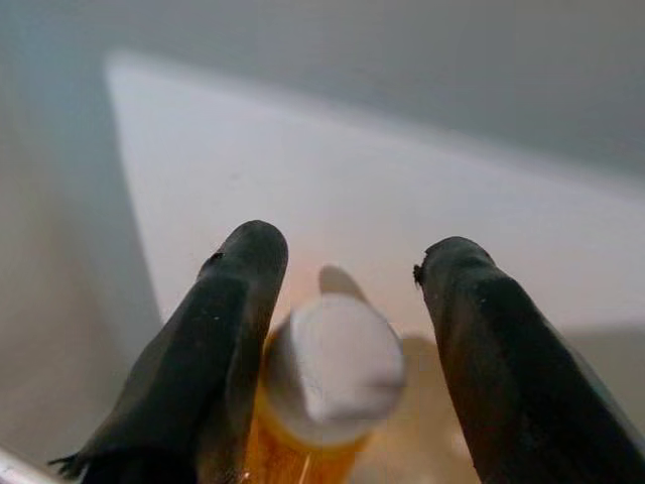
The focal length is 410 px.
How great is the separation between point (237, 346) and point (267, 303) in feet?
0.074

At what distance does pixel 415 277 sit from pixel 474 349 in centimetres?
6.2

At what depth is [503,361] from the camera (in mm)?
62

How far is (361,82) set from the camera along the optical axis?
0.378ft

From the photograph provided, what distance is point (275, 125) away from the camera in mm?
132

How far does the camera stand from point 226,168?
0.484 ft

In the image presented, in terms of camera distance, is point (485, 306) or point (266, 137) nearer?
point (485, 306)

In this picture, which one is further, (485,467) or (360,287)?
(360,287)

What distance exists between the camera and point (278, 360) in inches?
3.24

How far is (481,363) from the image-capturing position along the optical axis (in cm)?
6.7

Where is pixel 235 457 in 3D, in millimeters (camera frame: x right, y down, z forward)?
(-15, 37, 67)

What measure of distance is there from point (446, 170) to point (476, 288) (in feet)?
0.175

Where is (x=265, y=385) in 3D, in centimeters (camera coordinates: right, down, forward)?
(-1.2, 3.2, 8.5)

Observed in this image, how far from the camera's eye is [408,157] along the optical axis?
12.1 cm

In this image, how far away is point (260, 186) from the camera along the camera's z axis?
146 mm

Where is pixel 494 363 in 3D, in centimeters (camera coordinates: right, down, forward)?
(2.7, 2.0, 6.4)

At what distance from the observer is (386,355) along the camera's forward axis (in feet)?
0.276

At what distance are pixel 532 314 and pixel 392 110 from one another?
7.1cm

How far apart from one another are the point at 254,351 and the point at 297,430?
0.068ft

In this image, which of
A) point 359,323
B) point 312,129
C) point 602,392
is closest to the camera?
point 602,392

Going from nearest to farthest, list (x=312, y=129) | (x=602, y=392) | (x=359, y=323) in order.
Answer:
(x=602, y=392), (x=359, y=323), (x=312, y=129)
